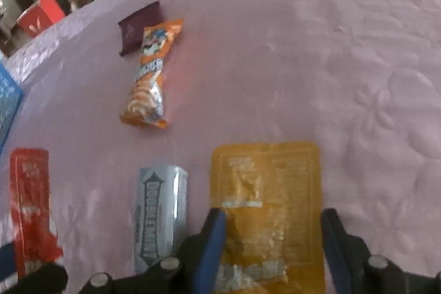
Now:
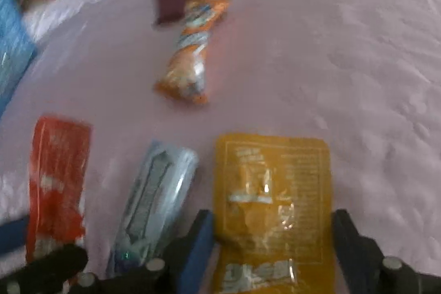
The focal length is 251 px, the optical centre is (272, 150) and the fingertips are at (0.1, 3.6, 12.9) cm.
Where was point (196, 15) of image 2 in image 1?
[152, 42]
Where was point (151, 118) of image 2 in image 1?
[121, 148]
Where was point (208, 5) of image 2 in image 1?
[162, 30]
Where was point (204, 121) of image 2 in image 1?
[167, 144]
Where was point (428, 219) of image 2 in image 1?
[396, 211]
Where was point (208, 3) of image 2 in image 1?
[162, 28]
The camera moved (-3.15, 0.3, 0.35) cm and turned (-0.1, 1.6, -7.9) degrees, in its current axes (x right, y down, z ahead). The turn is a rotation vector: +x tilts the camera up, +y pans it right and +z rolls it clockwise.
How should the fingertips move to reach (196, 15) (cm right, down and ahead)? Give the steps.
Same point in image 1: (152, 42)
Lens distortion: too large to triangulate
Estimated depth ≈ 17.1 cm
Right of the camera ≈ -6.0 cm
Down from the camera ≈ -10.8 cm
Offset = (right, down, depth) − fingertips = (-6.0, -10.8, 17.1) − (0.1, 3.6, 12.9) = (-6.1, -14.4, 4.2) cm
Between the fingers? no
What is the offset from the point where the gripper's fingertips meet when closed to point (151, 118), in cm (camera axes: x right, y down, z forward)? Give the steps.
Same point in image 1: (121, 148)
Lens distortion: too large to triangulate
Estimated depth ≈ 15.7 cm
Right of the camera ≈ -8.3 cm
Down from the camera ≈ -2.2 cm
Offset = (right, down, depth) − fingertips = (-8.3, -2.2, 15.7) − (0.1, 3.6, 12.9) = (-8.4, -5.8, 2.8) cm
Between the fingers? no
